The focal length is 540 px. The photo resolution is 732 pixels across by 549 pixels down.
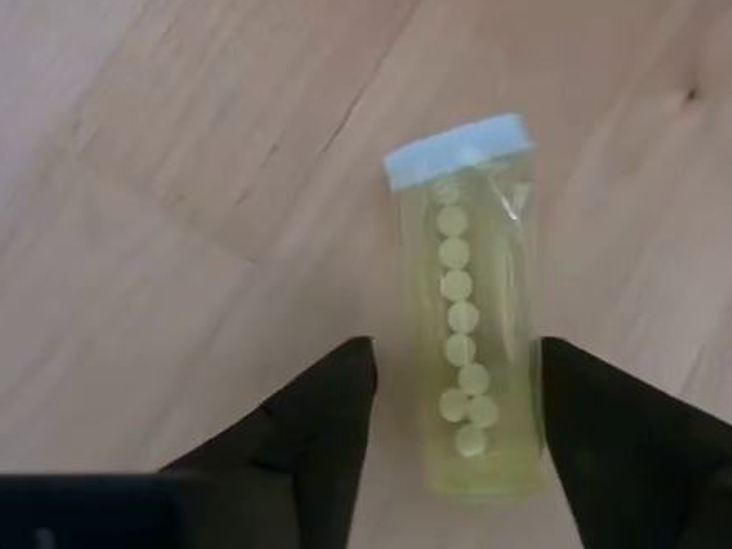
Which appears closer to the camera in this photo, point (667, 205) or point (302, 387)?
point (302, 387)

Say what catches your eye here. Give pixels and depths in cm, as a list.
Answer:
- yellow bottle [471,315]: 11.1 cm

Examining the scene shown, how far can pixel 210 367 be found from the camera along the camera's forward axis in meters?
0.113

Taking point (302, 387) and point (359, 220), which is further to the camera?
point (359, 220)

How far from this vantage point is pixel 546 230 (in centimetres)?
12.0

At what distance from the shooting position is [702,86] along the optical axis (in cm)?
12.4

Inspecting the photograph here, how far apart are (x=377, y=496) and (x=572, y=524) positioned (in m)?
0.043

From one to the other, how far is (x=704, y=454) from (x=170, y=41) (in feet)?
0.394

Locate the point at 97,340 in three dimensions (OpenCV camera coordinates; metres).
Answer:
(-0.054, 0.013, 0.112)

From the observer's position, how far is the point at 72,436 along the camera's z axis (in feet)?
0.363

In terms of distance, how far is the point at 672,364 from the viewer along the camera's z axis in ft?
0.395

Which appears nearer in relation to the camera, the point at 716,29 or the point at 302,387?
the point at 302,387

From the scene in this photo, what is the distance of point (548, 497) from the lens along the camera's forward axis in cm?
11.3

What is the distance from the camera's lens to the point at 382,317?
113 mm

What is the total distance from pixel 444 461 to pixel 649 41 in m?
0.108

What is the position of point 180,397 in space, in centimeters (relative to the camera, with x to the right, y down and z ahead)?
(-3.8, 2.5, 11.3)

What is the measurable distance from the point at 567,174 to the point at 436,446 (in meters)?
0.067

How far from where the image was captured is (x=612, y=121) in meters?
0.122
